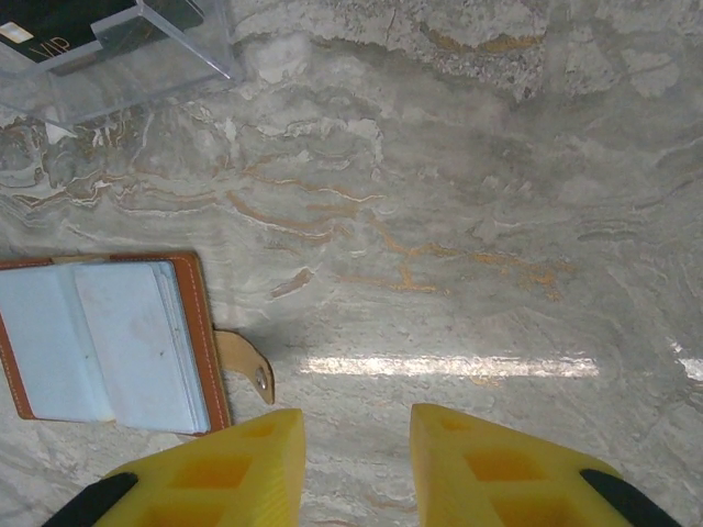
1. Tell me the distance between the camera and the surface at column 279, row 179.
[A] 180 mm [B] 393 mm
A
2. How far is the surface at column 40, row 121 located from the surface at column 449, row 21?
[A] 1576 mm [B] 808 mm [C] 212 mm [D] 414 mm
C
3. Estimate the camera's range to the surface at column 449, row 21.
[A] 142 mm [B] 218 mm
A
4. Tell me how far into the scene the surface at column 420, row 164 sits, measured from the camera.
[A] 158 mm [B] 248 mm [C] 613 mm [D] 390 mm
A
